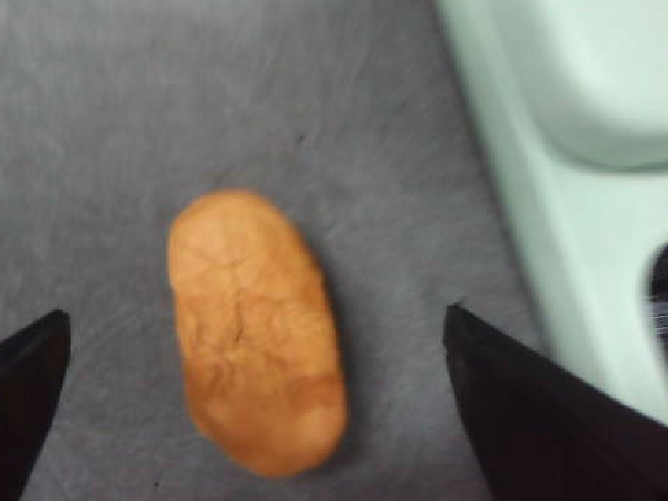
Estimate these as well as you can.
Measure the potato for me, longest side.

9.2 centimetres

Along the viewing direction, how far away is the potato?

19.1 centimetres

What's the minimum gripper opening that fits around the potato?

5.0 centimetres

